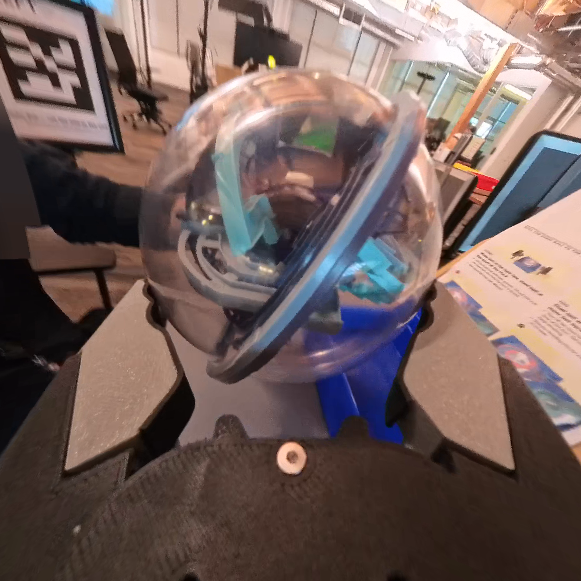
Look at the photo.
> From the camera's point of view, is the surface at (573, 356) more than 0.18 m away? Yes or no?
Yes
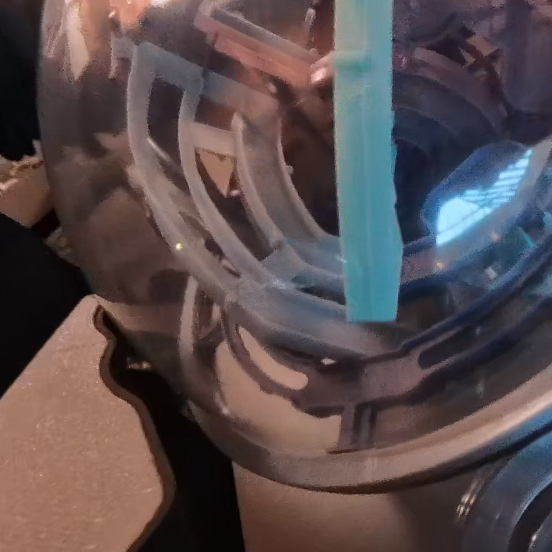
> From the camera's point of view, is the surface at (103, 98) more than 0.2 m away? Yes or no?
No
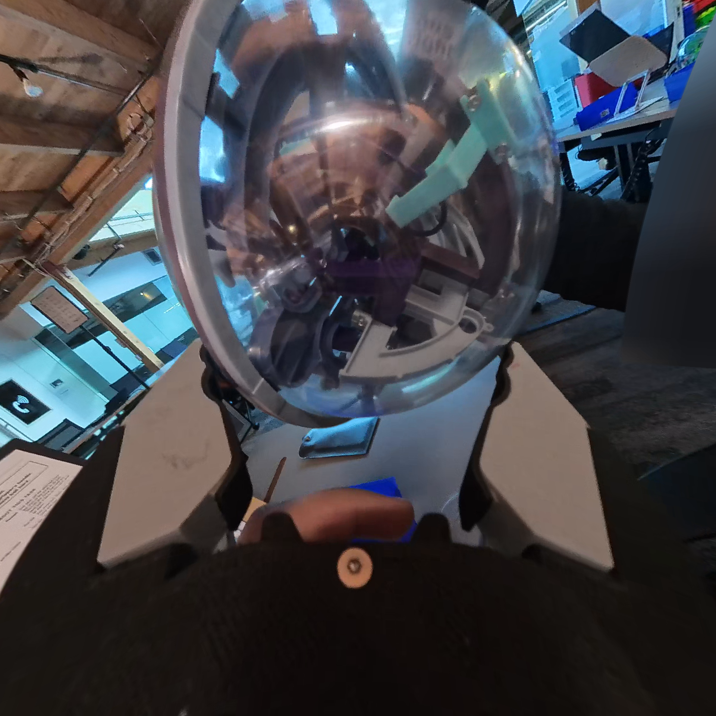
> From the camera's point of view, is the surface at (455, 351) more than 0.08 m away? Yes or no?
Yes
